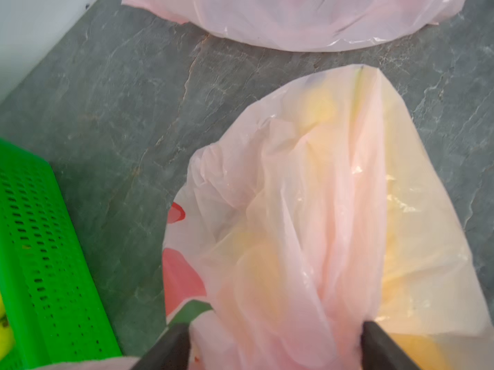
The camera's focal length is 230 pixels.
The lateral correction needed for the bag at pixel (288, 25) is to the right.
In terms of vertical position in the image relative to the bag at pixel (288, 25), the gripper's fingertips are further down.
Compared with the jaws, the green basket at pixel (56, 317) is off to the left.
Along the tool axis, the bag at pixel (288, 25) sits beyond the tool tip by 21 cm.
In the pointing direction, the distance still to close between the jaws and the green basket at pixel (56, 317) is 7 cm.
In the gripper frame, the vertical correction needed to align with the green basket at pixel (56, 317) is 8 cm down.
